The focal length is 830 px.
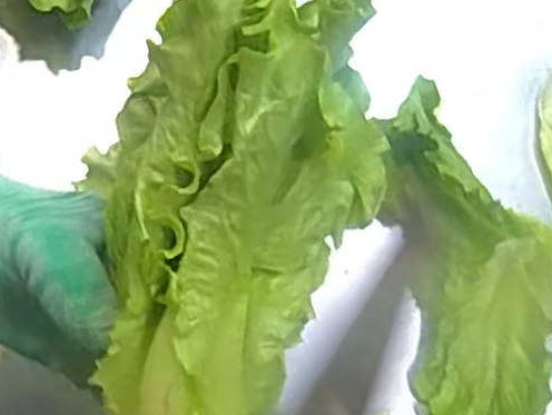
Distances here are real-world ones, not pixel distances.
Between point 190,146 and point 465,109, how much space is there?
41.2 cm

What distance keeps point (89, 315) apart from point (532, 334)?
28.8 centimetres

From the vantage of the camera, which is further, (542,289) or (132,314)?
(542,289)

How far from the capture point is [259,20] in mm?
231

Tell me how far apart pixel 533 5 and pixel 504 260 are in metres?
0.215

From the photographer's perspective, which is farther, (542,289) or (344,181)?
(542,289)

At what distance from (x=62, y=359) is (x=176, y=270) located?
10.3 cm

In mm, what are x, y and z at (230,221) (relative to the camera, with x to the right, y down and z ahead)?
(-14, 4, 256)

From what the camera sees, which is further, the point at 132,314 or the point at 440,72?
the point at 440,72

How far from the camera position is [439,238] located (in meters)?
0.462

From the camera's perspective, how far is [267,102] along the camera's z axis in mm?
245

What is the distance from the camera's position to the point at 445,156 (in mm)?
448

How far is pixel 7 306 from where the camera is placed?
309mm

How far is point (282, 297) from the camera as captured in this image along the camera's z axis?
27.9cm

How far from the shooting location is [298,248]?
282 millimetres

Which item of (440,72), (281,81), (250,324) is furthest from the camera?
(440,72)

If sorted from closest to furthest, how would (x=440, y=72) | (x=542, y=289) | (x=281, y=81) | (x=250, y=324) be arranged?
(x=281, y=81) < (x=250, y=324) < (x=542, y=289) < (x=440, y=72)

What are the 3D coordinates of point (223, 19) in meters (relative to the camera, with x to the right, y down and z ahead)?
(-0.015, -0.054, 0.236)

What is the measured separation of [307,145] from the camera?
27.6cm

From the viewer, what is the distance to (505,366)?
46.1 centimetres

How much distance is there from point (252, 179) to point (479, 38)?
391 mm

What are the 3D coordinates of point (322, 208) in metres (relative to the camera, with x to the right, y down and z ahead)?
(0.016, 0.000, 0.287)

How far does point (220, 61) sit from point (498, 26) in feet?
1.322
